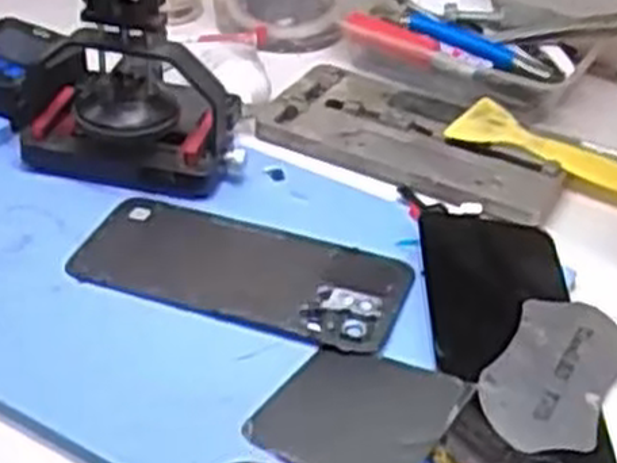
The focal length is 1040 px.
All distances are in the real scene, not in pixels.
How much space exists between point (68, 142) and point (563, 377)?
0.911 ft

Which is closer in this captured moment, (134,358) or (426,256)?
(134,358)

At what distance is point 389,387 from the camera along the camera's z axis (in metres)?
0.444

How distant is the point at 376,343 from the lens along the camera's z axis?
467 mm

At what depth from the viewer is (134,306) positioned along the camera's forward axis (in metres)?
0.484

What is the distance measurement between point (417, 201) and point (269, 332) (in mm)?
144

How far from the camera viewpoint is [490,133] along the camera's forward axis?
608mm

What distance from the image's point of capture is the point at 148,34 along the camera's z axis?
0.529 metres

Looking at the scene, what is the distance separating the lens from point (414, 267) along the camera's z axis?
20.22 inches

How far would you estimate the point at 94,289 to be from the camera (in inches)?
19.29

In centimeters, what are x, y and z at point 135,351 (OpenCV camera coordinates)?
(-7.5, 5.1, 45.8)

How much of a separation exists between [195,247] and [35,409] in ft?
0.406

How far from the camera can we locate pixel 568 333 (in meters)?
0.482

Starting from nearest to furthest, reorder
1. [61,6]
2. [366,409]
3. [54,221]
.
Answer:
[366,409] → [54,221] → [61,6]

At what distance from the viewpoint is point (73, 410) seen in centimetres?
42.7

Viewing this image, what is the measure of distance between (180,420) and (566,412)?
0.530 feet

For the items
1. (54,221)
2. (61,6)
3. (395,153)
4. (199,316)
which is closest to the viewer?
(199,316)

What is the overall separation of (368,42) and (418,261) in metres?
0.213

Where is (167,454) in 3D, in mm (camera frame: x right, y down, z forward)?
(-54, 85, 410)

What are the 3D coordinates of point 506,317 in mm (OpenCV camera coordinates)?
(91, 39, 480)

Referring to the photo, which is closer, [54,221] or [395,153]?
[54,221]

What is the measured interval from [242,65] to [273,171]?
0.271ft

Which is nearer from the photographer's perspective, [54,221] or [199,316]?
[199,316]
